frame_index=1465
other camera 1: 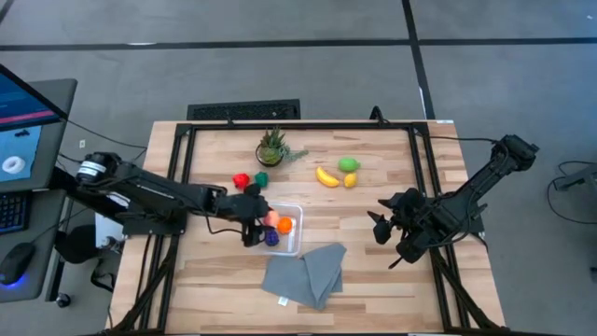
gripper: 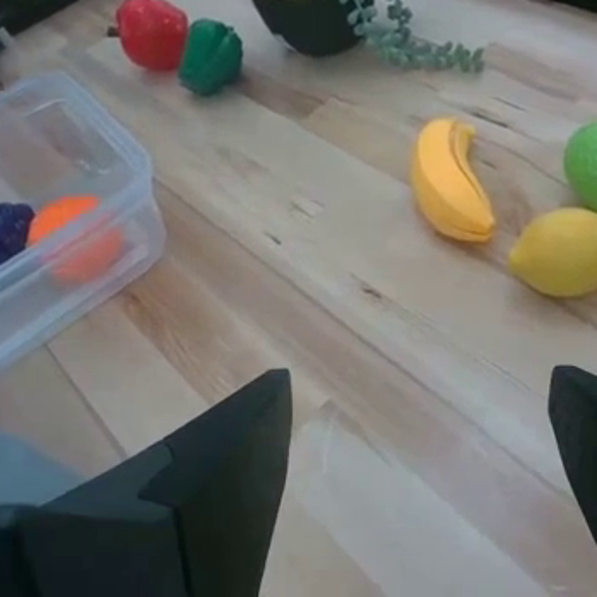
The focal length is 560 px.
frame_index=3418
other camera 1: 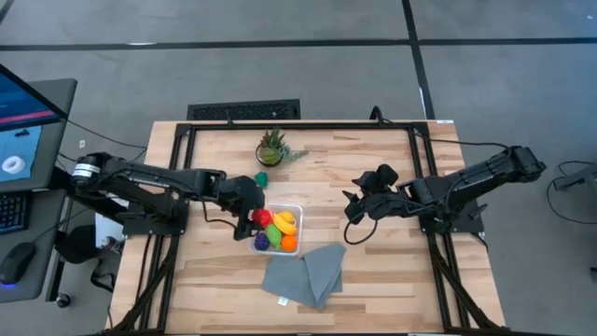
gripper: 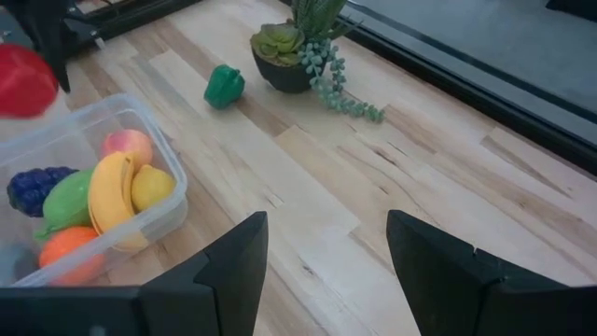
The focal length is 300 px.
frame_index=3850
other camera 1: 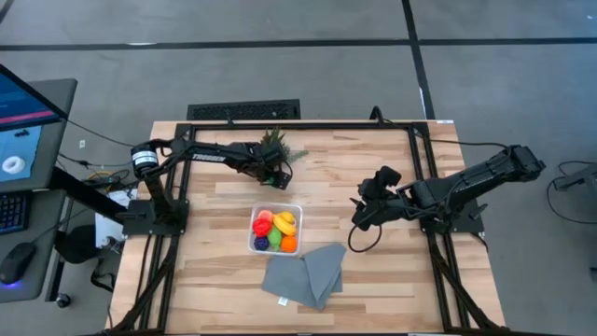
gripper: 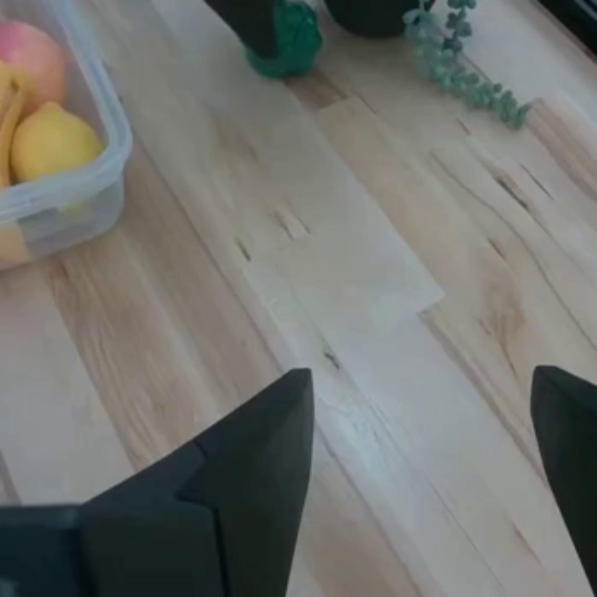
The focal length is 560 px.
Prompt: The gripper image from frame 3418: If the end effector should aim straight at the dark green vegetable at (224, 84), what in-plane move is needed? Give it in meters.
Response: 0.106 left / 0.023 up

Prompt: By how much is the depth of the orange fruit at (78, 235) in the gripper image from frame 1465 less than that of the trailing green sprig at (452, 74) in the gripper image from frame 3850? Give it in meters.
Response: 0.098

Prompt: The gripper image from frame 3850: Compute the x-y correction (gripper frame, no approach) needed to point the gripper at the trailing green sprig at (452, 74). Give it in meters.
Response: 0.043 right / 0.062 up

